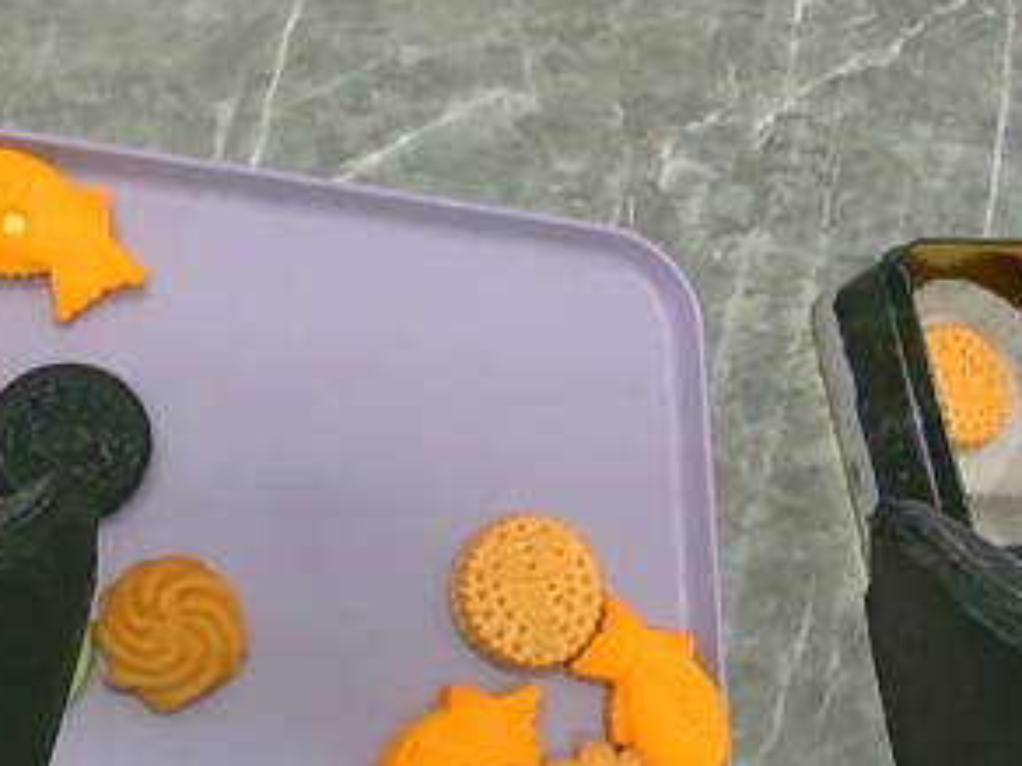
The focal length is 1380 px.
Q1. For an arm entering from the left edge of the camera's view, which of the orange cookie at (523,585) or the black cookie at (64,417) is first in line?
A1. the black cookie

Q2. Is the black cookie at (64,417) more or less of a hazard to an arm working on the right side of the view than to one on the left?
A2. less

